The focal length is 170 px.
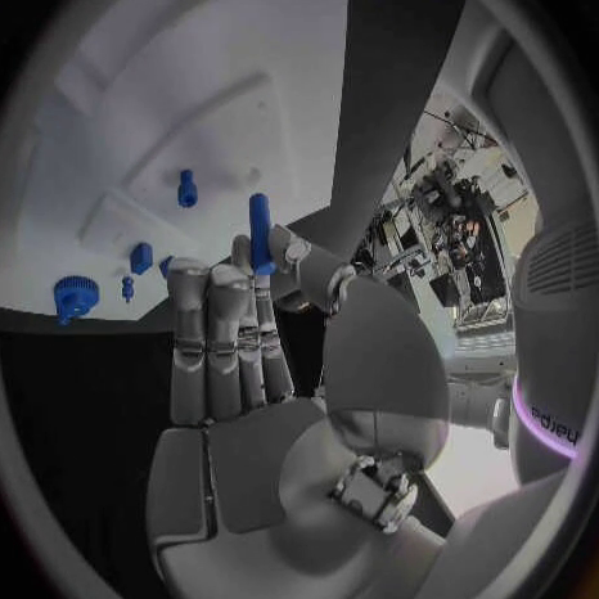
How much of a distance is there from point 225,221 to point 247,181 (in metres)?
0.050

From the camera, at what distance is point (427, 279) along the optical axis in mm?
2633

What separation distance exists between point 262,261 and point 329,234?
0.797ft

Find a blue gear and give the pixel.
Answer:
[75, 297]

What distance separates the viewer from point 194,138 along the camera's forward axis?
7.6 centimetres

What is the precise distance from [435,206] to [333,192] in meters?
2.329

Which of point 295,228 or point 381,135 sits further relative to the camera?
point 295,228

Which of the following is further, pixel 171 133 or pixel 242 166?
pixel 242 166

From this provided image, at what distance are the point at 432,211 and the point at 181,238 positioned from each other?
2.462 meters

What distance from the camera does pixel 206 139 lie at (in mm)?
81

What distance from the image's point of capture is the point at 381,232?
50.51 inches

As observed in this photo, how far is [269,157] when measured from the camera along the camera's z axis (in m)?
0.119

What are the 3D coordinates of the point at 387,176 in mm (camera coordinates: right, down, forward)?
(128, -142, 207)

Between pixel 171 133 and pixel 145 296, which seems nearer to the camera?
pixel 171 133

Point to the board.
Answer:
(185, 84)

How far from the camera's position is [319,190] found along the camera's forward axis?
0.189 m

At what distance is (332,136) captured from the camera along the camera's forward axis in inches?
4.84

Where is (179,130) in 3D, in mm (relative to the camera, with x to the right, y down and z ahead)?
(-70, -79, 67)

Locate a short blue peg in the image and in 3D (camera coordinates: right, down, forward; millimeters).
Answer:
(260, 230), at (-28, -39, 117)

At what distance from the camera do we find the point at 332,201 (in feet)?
0.734
